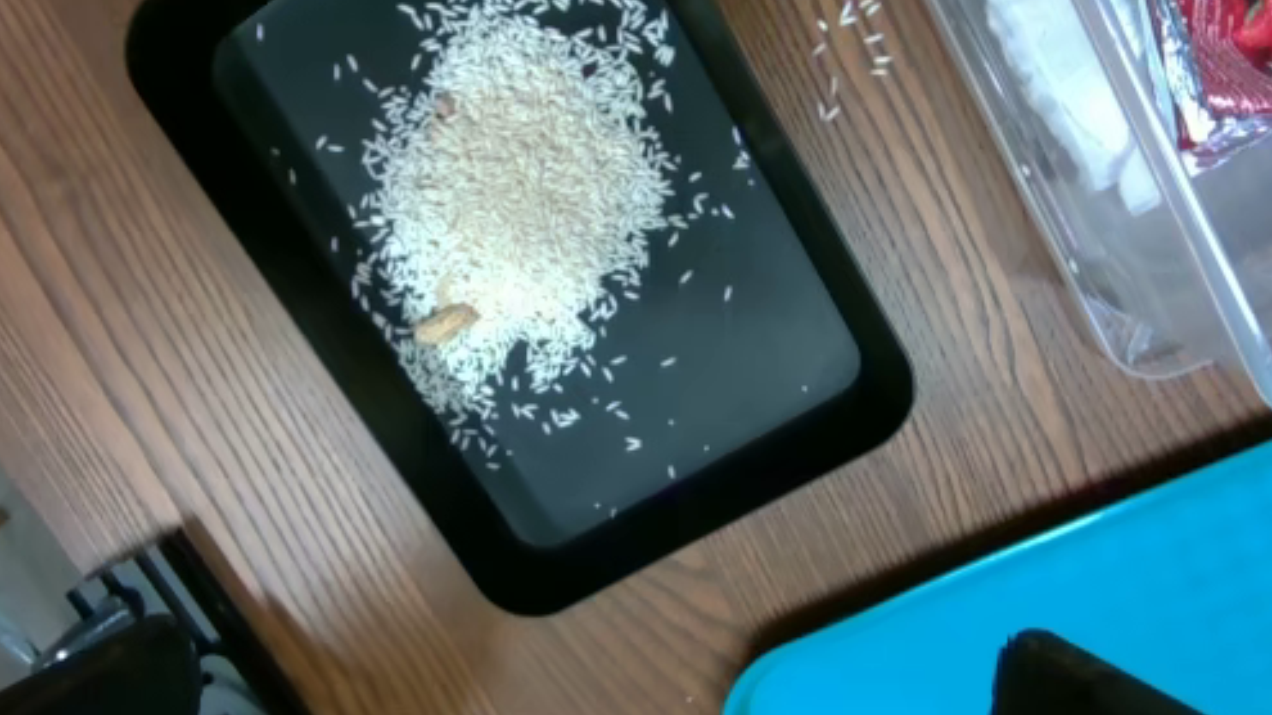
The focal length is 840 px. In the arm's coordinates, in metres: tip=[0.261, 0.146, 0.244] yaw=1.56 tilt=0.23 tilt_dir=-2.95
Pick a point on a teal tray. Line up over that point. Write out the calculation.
Teal tray: at (1232, 585)
Going straight down, the gripper lands at: (626, 308)
Gap right in the picture ~ 0.259 m
Gap up in the picture ~ -0.113 m
Picture right, in the arm's axes = (cos(yaw), sin(yaw)) = (cos(1.56), sin(1.56)) = (0.011, 1.000)
Picture up, in the arm's axes = (-sin(yaw), cos(yaw)) = (-1.000, 0.011)
Move = gap right * picture right + gap up * picture up = 0.259 * (0.011, 1.000) + (-0.113) * (-1.000, 0.011) = (0.116, 0.258) m
Goal = tip + move = (0.261, 0.146) + (0.116, 0.258) = (0.377, 0.404) m
Distance to move = sqrt(0.116**2 + 0.258**2) = 0.283 m
Lined up before moving (within 0.02 m)? 0.283 >= 0.02, so no
